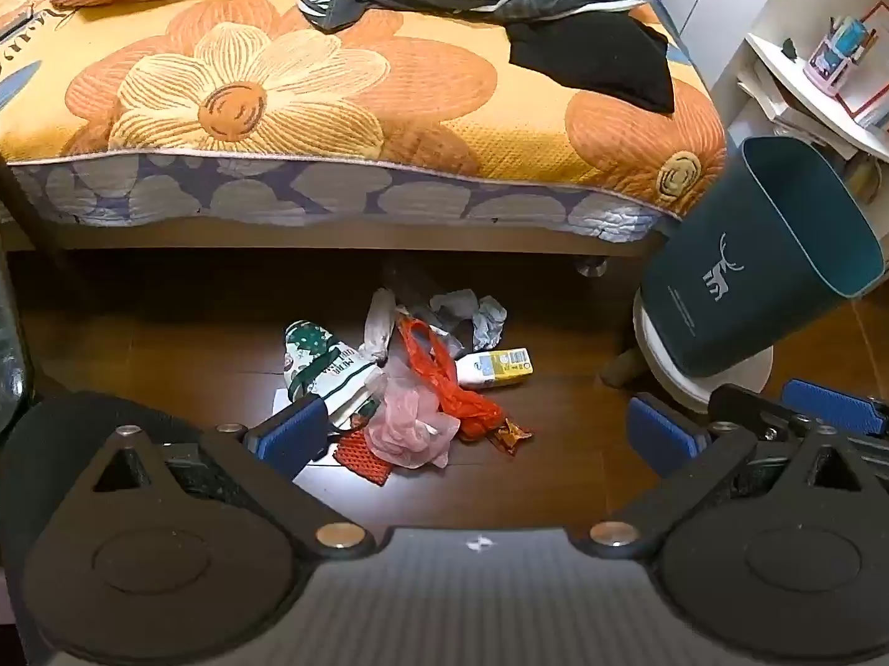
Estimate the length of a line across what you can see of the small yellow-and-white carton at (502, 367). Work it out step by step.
Physical size ≈ 12.0 cm
Edges: (456, 373), (531, 364)
Size in the image = √((531 - 456)² + (373 - 364)²) = 76 px
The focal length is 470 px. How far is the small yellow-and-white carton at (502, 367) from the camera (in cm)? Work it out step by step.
Depth = focal length × physical size / size in the image = 470 × 12.0 / 76 = 74.2 cm
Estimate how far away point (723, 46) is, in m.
0.873
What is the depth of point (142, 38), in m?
0.435
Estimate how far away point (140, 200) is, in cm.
45.4
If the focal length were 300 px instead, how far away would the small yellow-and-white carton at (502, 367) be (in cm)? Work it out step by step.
Depth = focal length × physical size / size in the image = 300 × 12.0 / 76 = 47.4 cm
